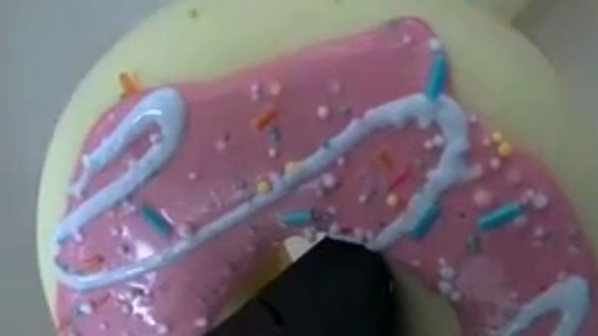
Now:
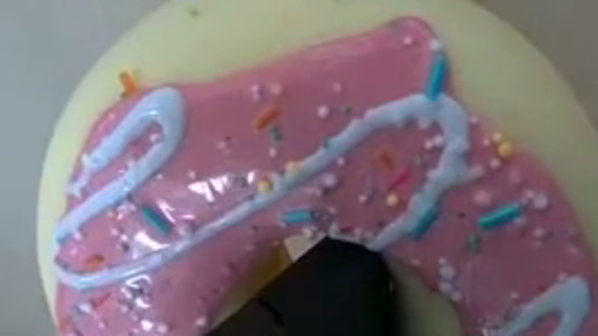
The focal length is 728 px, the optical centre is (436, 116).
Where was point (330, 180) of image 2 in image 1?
moved
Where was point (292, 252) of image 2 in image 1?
moved
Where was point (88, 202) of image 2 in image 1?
moved
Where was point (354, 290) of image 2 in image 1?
on the gripper
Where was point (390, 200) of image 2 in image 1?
moved
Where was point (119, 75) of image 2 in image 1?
moved
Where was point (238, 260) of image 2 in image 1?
moved
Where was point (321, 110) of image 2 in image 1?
moved
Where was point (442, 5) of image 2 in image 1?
moved
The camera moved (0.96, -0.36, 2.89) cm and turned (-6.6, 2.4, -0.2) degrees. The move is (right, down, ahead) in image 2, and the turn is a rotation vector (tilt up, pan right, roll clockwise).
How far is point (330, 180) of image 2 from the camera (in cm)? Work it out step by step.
Same point in image 1: it moved, so can't triangulate
Depth by eye ≈ 8.1 cm
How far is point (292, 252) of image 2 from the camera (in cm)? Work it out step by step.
Same point in image 1: it moved, so can't triangulate
Depth by eye ≈ 8.7 cm
